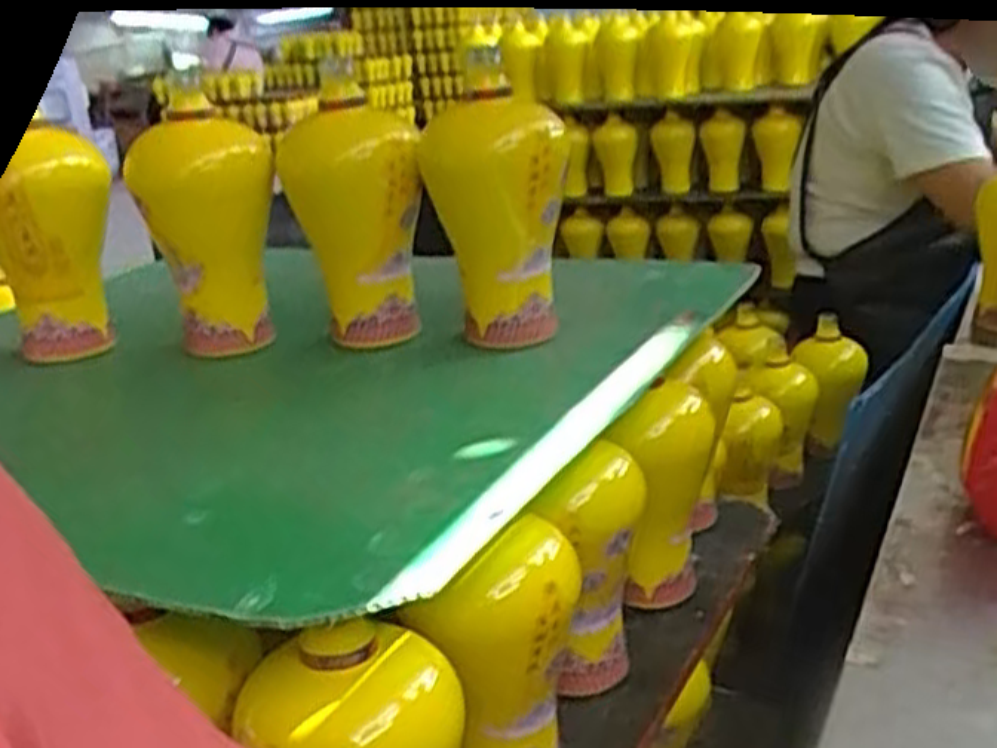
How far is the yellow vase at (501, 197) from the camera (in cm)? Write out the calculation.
Edges: (496, 43), (478, 346)
Physical span ≈ 19.7 cm
Apparent span = √((496 - 478)² + (346 - 43)²) = 304 px
Focal length ≈ 1060 px
Distance from the camera = focal length × physical span / apparent span = 1060 × 19.7 / 304 = 68.7 cm
